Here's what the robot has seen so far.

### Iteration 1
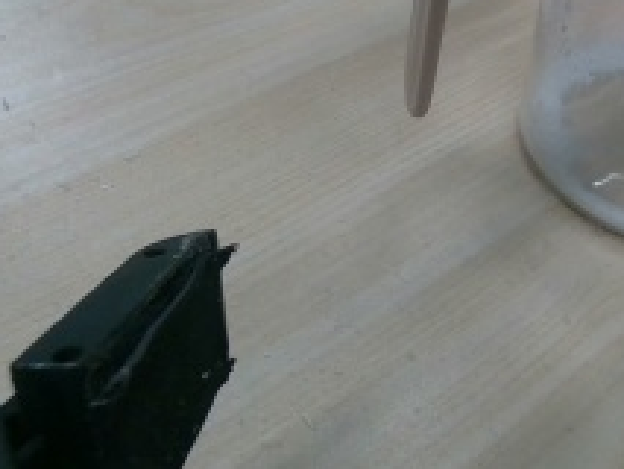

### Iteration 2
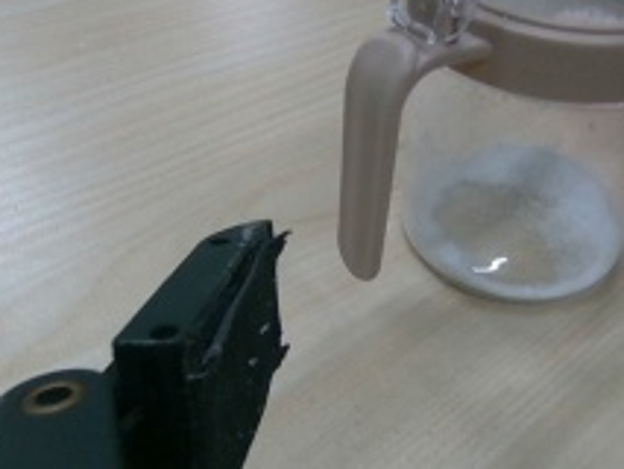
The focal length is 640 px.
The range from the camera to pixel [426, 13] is 5 in.
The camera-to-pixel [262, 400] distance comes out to 4 in.
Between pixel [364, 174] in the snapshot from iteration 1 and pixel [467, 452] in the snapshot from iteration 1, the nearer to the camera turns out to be pixel [467, 452] in the snapshot from iteration 1.
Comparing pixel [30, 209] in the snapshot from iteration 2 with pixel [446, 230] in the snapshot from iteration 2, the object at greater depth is pixel [30, 209] in the snapshot from iteration 2.
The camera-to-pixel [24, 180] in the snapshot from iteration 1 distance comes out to 7 in.
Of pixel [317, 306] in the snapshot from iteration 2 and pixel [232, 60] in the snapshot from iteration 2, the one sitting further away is pixel [232, 60] in the snapshot from iteration 2.
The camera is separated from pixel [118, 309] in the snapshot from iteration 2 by 8 in.
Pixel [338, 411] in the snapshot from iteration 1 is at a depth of 5 in.
